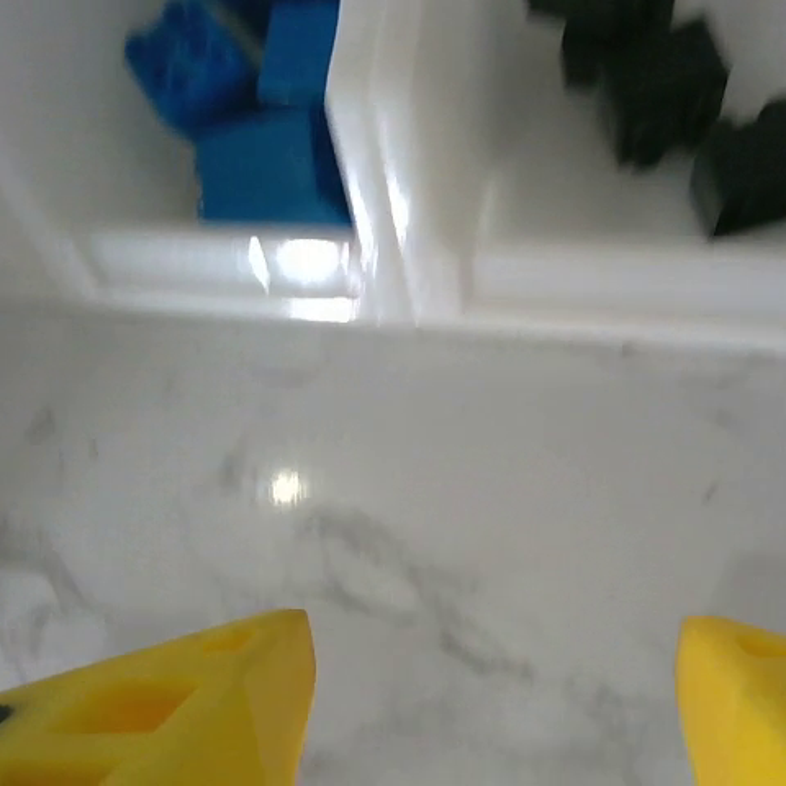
If the blue lego near x=267, y=167 had to be moved to sit on the centre marker, should it go right or left? Answer: right
If the blue lego near x=267, y=167 were nudged toward the picture's centre line, which way would it travel, right or left? Answer: right
